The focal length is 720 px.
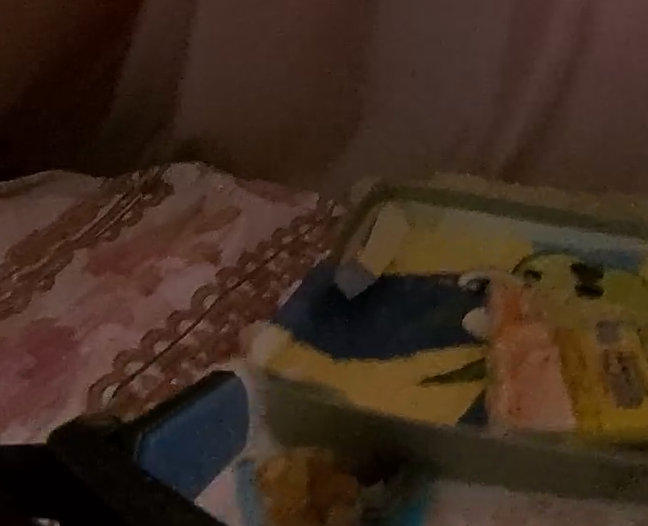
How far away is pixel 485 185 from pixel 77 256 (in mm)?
347

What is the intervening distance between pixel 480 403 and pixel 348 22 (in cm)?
36.3

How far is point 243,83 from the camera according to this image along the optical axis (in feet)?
1.92

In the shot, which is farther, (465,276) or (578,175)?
(578,175)

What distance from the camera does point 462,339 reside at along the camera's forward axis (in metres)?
0.41

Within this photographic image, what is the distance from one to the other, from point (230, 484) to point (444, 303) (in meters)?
0.19

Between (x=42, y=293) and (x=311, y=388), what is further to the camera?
(x=42, y=293)

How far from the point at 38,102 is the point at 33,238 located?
0.544 ft

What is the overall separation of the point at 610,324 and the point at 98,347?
0.29 meters

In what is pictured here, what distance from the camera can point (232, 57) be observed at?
0.57 m

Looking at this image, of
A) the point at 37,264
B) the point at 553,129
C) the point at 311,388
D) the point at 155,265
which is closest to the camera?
the point at 311,388

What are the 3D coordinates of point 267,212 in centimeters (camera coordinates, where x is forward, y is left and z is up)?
(50.4, 4.0, 3.5)

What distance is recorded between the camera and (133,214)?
527 millimetres

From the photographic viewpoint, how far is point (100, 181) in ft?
1.86

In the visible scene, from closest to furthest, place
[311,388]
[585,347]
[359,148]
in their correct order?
[311,388], [585,347], [359,148]

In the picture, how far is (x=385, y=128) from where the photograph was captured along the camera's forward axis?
0.64 metres

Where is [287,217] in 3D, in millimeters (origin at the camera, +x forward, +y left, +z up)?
(513, 27, 33)

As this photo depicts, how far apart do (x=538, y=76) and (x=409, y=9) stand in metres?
0.12

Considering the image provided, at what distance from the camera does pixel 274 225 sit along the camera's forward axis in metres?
0.50

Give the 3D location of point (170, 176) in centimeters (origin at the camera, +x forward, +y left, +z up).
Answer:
(55.9, 12.4, 6.6)

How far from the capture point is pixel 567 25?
1.747 ft

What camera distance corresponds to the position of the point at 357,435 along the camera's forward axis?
1.055 feet
